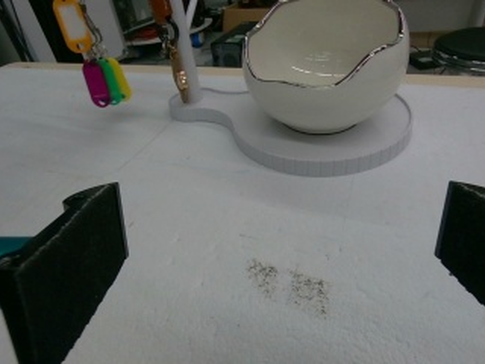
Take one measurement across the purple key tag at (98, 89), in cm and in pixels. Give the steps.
True span ≈ 4.7 cm
Opposite edges: (90, 61), (103, 106)
Apparent span = √((103 − 90)² + (106 − 61)²) = 47 px
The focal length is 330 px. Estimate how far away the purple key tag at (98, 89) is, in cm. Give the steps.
Depth = focal length × true span / apparent span = 330 × 4.7 / 47 = 33.0 cm
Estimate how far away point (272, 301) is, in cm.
18.5
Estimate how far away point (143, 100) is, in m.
0.42
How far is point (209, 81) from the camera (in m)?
0.45
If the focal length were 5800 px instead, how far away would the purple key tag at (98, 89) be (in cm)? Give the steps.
Depth = focal length × true span / apparent span = 5800 × 4.7 / 47 = 580.0 cm
